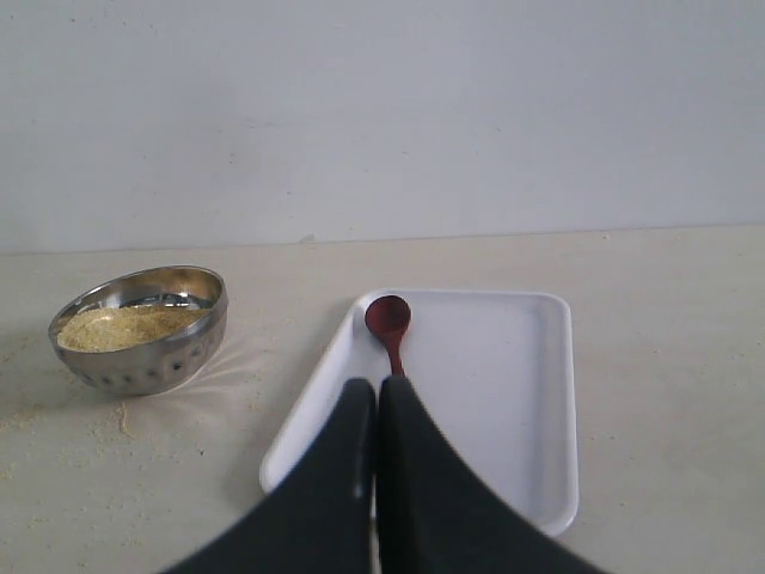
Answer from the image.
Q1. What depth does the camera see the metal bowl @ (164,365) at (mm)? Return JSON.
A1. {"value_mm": 455}

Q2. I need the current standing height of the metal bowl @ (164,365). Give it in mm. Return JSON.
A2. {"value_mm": 66}

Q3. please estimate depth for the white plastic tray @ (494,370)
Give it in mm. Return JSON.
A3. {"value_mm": 467}

